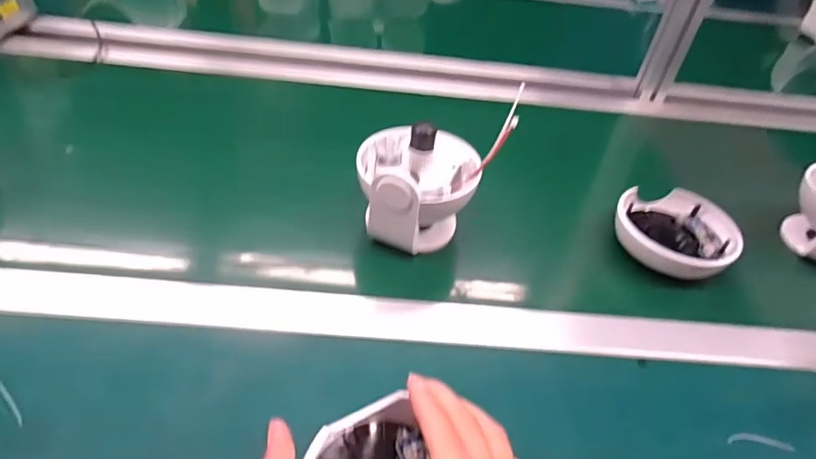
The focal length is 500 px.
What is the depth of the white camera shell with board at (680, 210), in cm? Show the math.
Opposite edges: (616, 209), (742, 252)
Physical span: about 13.8 cm
Apparent span = sqrt((742 - 616)^2 + (252 - 209)^2) = 133 px
Depth = focal length * physical span / apparent span = 500 * 13.8 / 133 = 51.9 cm
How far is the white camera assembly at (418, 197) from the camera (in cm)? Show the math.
Opposite edges: (419, 123), (418, 254)
Physical span: about 12.6 cm
Apparent span = sqrt((419 - 418)^2 + (254 - 123)^2) = 131 px
Depth = focal length * physical span / apparent span = 500 * 12.6 / 131 = 48.1 cm
